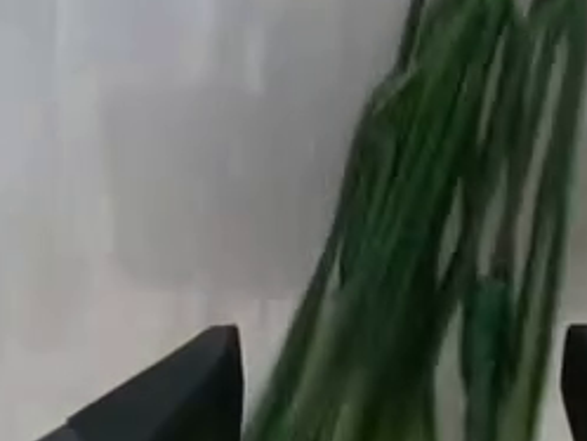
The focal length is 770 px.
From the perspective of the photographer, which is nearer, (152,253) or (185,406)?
(185,406)

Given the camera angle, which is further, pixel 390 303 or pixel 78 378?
pixel 78 378

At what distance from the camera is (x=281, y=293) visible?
0.13m

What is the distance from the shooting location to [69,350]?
14.3cm

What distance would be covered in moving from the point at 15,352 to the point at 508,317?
9.0 centimetres

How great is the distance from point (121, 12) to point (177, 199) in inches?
1.25

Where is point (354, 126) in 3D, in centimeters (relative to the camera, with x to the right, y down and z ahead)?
(1.0, -1.5, 12.4)

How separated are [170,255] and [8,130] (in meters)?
0.04

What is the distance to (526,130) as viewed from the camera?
0.12 metres

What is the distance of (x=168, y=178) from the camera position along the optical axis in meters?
0.13

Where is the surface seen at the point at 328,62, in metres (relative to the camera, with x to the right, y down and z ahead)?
(0.006, -0.025, 0.122)

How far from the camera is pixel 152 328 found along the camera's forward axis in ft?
0.46

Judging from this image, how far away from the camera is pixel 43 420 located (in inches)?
5.85

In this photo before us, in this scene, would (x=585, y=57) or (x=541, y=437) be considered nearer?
(x=585, y=57)

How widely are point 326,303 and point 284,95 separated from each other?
35 millimetres

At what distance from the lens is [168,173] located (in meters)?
0.13

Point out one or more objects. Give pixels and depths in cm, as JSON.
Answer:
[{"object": "green stalks", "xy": [449, 248], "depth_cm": 12.5}]

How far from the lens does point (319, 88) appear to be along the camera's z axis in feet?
0.41
